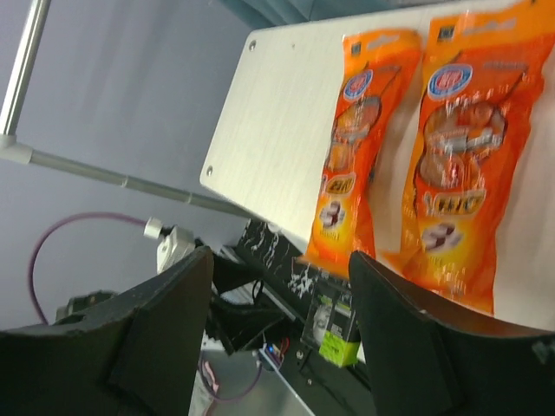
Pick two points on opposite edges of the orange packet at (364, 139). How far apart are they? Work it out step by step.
Actual span ≈ 18.0 cm
Opposite edges: (339, 274), (385, 30)
Apparent span = √((385 - 339)² + (274 - 30)²) = 248 px
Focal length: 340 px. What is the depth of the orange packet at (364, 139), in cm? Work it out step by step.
Depth = focal length · actual span / apparent span = 340 · 18.0 / 248 = 24.7 cm
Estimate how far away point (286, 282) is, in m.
0.768
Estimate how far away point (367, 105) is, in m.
0.230
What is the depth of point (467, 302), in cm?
17.1
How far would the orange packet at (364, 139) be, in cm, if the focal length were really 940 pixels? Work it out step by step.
Depth = focal length · actual span / apparent span = 940 · 18.0 / 248 = 68.2 cm
